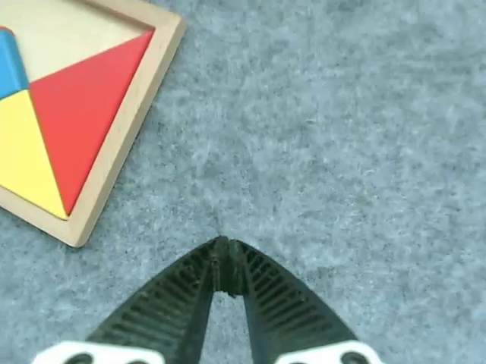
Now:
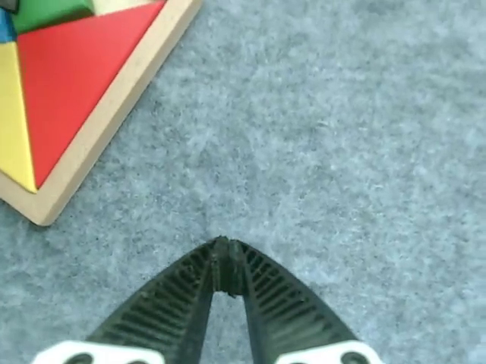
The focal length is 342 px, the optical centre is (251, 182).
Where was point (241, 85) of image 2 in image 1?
[232, 97]
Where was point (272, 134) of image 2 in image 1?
[267, 137]
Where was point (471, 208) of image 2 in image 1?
[460, 180]
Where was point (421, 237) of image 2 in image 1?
[416, 212]
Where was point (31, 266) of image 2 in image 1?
[74, 283]
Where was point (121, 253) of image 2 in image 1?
[148, 262]
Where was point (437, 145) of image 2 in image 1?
[419, 125]
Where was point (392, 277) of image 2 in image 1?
[393, 252]
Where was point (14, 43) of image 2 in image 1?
[26, 91]
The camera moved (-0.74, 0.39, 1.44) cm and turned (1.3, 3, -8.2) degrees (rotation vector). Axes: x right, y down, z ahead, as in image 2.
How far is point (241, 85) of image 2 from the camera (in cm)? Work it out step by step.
In image 1: (232, 97)
Lens distortion: small
Corrected for the turn = (232, 97) rotated by (-1.3, -3, 8.2) degrees = (226, 102)
Shift in y = 102 - 85 = 17 px
Pixels from centre = 102 - 182 = -80 px
Depth = (focal length * move down - pixels from centre * move ahead) / shift = (342 * 0.39 - (-80) * 1.44) / 17 = (133.38 - (-115.2)) / 17 = 248.58 / 17 = 14.6 cm
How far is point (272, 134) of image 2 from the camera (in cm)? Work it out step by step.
In image 1: (267, 137)
Lens distortion: small
Corrected for the turn = (267, 137) rotated by (-1.3, -3, 8.2) degrees = (255, 146)
Shift in x = 255 - 272 = -17 px
Pixels from centre = 255 - 251 = 4 px
Depth = (focal length * move right - pixels from centre * move ahead) / shift = (342 * (-0.74) - 4 * 1.44) / (-17) = (-253.08 - 5.76) / (-17) = -258.84 / (-17) = 15.2 cm
